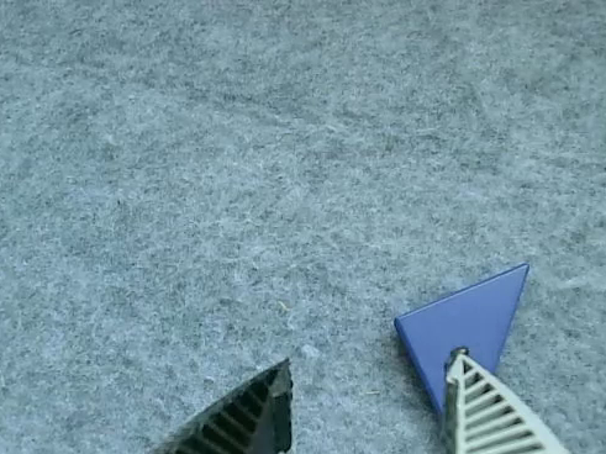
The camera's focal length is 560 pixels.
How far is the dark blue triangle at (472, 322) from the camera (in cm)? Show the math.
True size ≈ 2.6 cm
Edge pixels: (459, 291), (493, 370)
Size in pixels = √((493 − 459)² + (370 − 291)²) = 86 px
Depth = focal length × true size ÷ size in pixels = 560 × 2.6 ÷ 86 = 16.9 cm
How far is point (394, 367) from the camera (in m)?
0.180
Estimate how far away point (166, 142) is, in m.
0.217
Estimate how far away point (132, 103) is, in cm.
22.4
